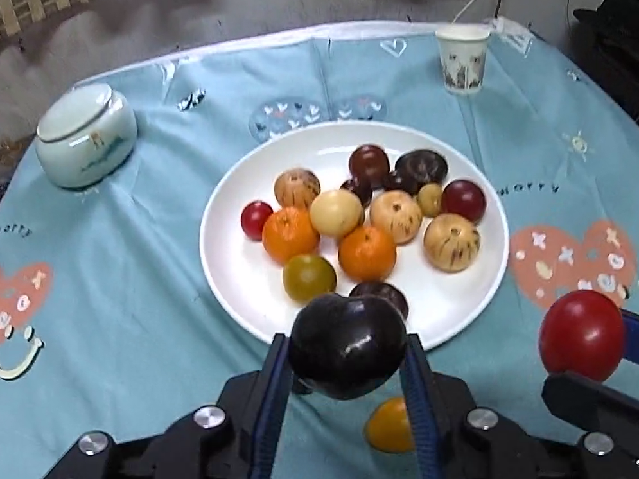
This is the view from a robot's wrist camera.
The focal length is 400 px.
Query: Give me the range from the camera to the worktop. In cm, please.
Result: 29.2 centimetres.
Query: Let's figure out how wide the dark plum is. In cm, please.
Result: 3.3 centimetres.
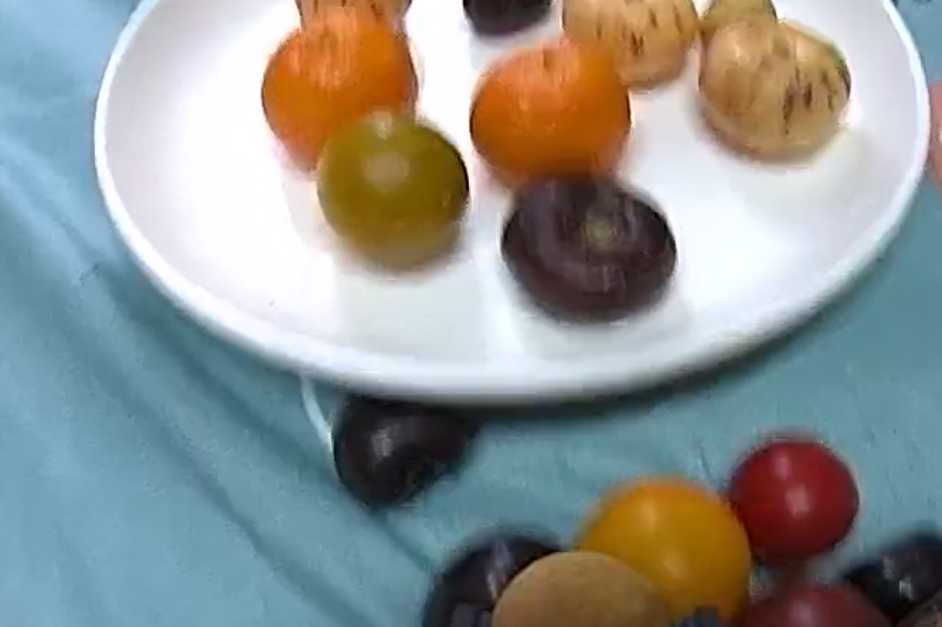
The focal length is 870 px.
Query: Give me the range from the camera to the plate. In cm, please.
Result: 21.2 centimetres.
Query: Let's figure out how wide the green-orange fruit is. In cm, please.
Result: 3.8 centimetres.
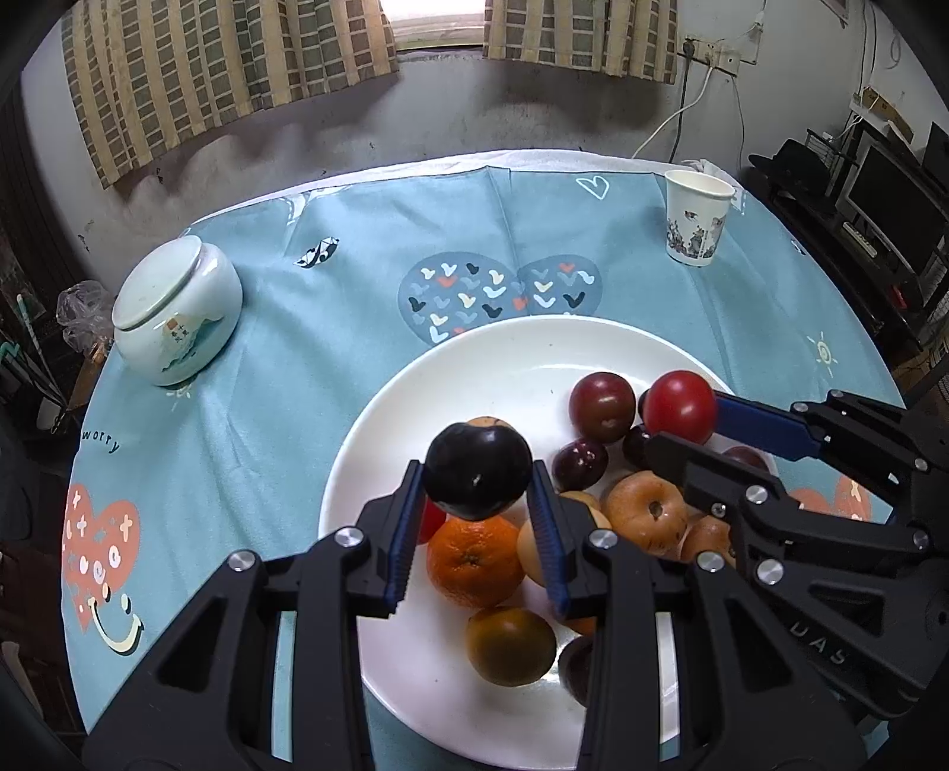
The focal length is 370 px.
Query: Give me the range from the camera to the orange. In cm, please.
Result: 13.7 centimetres.
